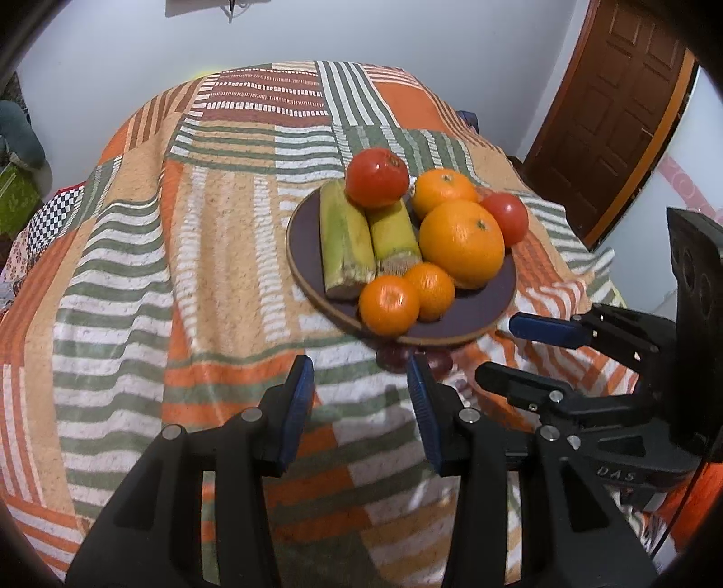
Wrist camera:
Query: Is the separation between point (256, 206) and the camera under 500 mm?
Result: yes
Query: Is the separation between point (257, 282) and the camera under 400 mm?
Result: yes
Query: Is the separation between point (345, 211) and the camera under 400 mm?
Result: yes
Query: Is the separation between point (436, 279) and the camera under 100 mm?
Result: no
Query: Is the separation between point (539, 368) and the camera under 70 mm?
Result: no
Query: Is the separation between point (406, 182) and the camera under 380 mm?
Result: yes
